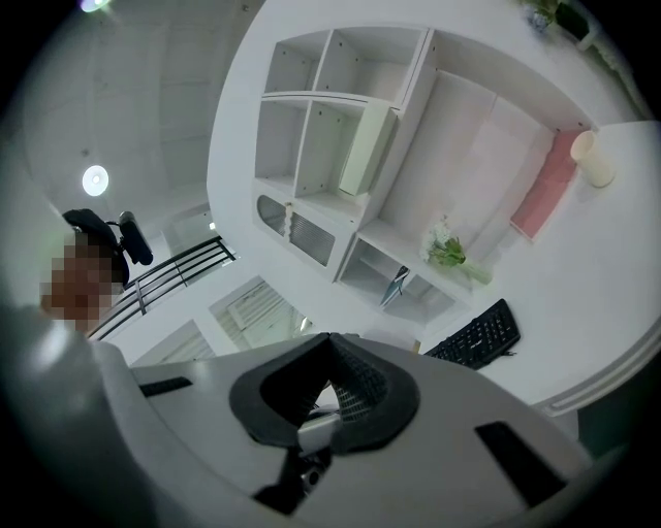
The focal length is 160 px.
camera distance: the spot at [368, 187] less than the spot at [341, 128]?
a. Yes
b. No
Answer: a
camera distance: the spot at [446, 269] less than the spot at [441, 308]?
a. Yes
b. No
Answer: a
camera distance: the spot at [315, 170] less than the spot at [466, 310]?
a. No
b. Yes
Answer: a
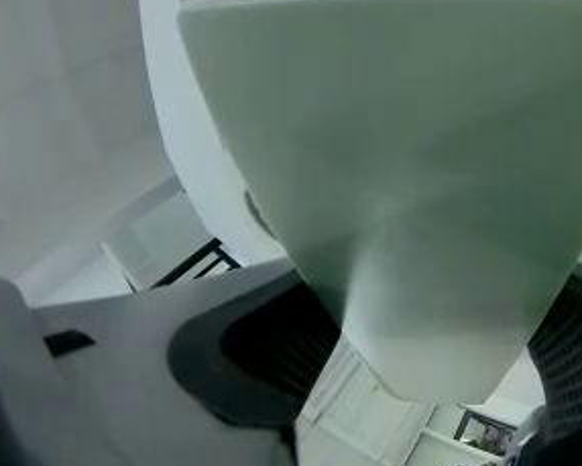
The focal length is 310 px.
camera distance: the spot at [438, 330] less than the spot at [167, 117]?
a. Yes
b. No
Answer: a
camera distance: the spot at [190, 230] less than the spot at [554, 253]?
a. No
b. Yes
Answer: a
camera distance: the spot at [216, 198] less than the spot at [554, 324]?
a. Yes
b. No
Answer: b
